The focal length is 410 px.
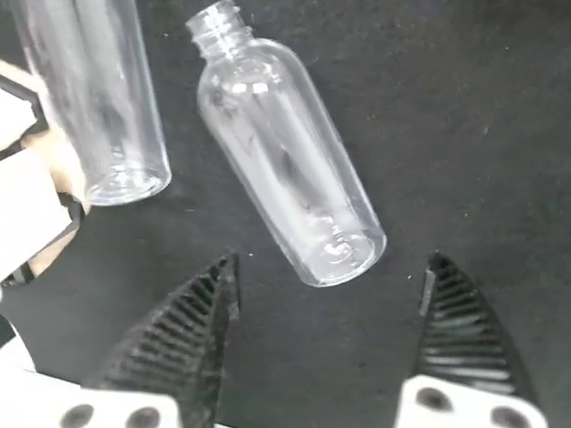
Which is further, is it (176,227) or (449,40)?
(176,227)

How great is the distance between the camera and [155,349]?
0.296 feet

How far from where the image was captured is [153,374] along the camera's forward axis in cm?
8.5

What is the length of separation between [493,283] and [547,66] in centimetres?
10.4

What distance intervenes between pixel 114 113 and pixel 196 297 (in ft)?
0.34

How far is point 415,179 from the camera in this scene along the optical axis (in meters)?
0.19

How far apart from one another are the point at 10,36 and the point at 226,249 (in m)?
0.14

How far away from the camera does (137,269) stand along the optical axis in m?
0.23

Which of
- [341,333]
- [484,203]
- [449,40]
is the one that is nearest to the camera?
[449,40]

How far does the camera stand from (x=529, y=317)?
0.22m

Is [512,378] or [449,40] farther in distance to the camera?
[449,40]

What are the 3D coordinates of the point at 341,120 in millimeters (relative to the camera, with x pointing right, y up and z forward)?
(24, 41, 181)

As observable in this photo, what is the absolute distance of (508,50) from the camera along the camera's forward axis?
0.537 feet

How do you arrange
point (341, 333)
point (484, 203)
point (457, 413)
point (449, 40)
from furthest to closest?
1. point (341, 333)
2. point (484, 203)
3. point (449, 40)
4. point (457, 413)

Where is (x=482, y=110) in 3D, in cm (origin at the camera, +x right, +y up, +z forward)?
(8.2, 4.3, 17.4)

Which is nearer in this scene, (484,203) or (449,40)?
(449,40)

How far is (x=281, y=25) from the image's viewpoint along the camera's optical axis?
16.6cm

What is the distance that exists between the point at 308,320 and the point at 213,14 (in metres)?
0.16

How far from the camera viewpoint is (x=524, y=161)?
18.2 cm

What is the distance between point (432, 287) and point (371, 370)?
15.3cm

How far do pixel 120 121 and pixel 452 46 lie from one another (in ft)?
0.46

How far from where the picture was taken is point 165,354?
0.09m

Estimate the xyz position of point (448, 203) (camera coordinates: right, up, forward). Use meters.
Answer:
(0.076, 0.005, 0.194)
